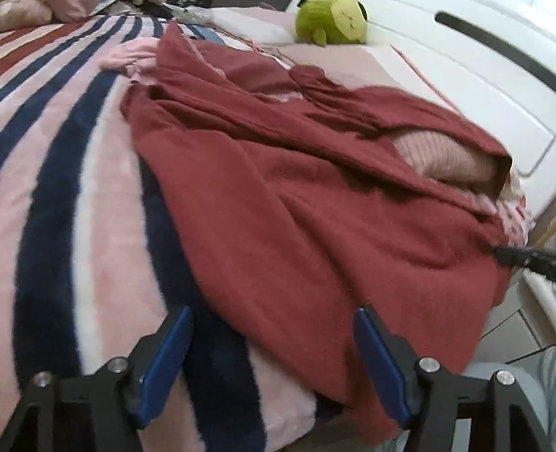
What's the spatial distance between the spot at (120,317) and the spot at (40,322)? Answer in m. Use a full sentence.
The straight-line distance between the spot at (120,317) and the spot at (40,322) is 0.039 meters.

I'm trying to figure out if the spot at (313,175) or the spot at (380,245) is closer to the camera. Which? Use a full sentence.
Looking at the spot at (313,175) and the spot at (380,245), what sits nearer the lens is the spot at (380,245).

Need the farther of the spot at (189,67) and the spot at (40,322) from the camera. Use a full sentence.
Seen from the camera, of the spot at (189,67) and the spot at (40,322) the further one is the spot at (189,67).

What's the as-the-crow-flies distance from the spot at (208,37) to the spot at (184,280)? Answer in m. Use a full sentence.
distance from the spot at (208,37) to the spot at (184,280) is roughly 0.914 meters

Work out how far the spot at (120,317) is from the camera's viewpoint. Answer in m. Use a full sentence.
The range from the camera to the spot at (120,317) is 0.105 meters.

